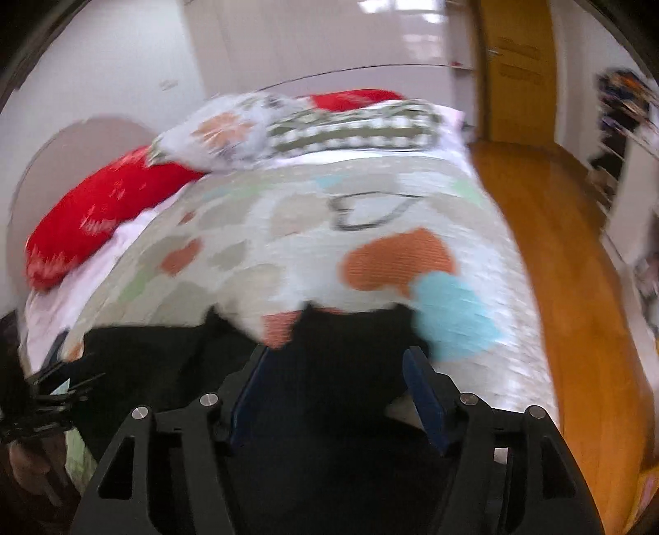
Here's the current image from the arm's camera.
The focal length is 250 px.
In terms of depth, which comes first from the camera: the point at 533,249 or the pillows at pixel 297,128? The pillows at pixel 297,128
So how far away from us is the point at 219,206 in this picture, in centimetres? 43.9 cm
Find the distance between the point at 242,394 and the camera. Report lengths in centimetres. 7.5 cm
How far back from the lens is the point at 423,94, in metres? 1.377 m
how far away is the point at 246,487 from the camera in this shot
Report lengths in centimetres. 12.6 cm
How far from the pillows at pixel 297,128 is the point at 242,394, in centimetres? 59.7 cm
